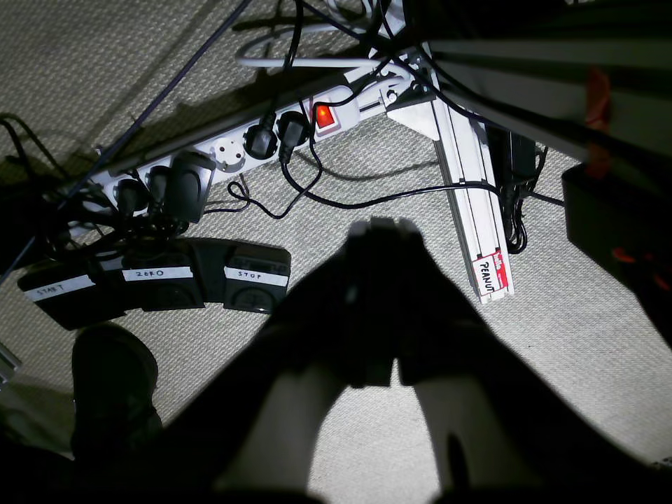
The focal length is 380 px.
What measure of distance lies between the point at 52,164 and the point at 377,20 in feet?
1.560

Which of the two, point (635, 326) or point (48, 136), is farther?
point (635, 326)

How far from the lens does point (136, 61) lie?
1.666 feet

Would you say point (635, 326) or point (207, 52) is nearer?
point (207, 52)

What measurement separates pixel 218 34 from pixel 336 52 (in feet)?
0.484

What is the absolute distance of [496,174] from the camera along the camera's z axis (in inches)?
21.23

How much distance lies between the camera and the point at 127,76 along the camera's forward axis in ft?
1.695

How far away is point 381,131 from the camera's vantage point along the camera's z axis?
1.813 ft

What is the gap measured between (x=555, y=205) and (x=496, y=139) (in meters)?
0.216

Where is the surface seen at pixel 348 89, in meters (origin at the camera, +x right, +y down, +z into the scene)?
(0.016, -0.190, 0.446)

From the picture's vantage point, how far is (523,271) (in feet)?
2.288

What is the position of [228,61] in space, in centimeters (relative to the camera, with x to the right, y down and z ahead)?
(-13.5, -24.4, 50.7)

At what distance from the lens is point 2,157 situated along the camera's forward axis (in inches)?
21.95

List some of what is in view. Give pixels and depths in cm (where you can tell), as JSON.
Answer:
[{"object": "white power strip", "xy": [230, 143], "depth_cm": 46.0}, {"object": "pale woven floor", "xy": [587, 335]}]

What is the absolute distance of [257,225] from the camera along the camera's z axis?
2.046 ft

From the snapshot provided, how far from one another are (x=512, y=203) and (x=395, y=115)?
230 millimetres

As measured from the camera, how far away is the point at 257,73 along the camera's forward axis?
509 millimetres
